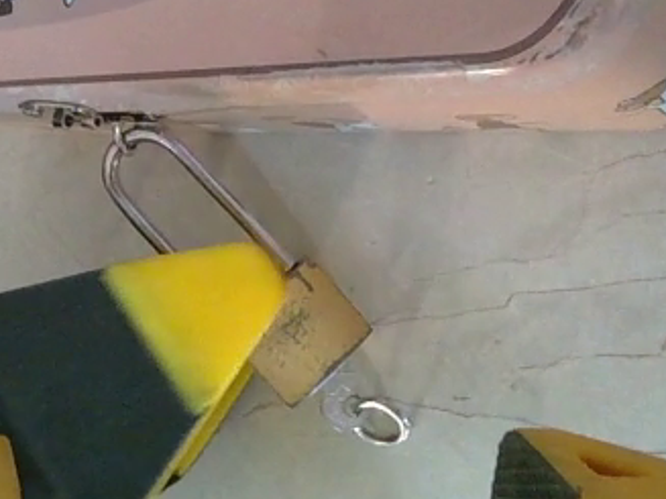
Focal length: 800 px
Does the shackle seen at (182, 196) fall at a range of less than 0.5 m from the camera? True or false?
True.

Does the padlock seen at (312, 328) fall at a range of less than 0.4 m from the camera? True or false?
True.

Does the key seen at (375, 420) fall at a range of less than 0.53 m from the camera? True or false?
True.

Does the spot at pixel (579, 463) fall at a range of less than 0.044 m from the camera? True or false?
False.

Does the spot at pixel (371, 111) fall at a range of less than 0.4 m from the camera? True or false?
True.

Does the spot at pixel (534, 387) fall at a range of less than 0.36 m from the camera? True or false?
True.

